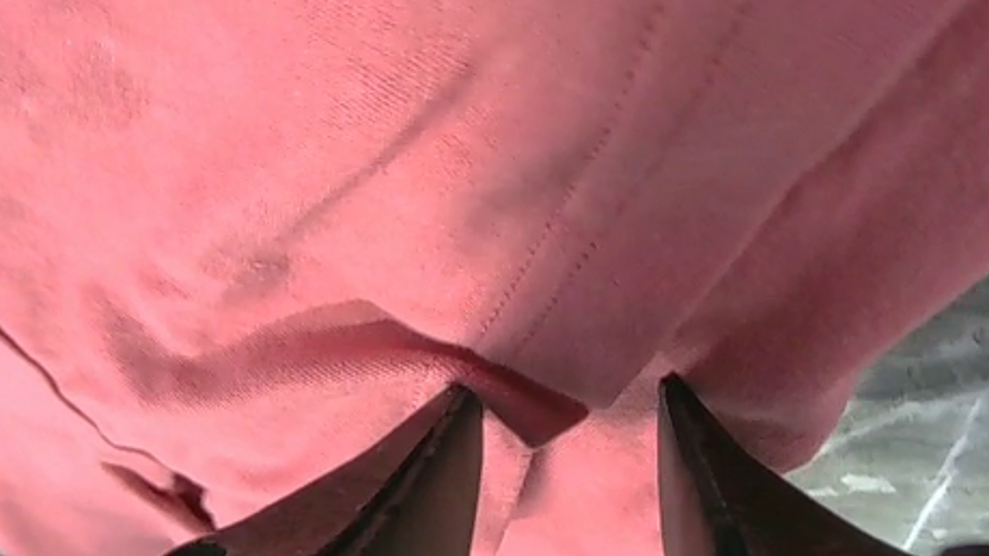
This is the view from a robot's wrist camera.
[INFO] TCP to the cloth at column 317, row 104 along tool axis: 1.4 centimeters
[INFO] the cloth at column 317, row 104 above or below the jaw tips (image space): above
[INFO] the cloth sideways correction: left by 3.4 centimeters
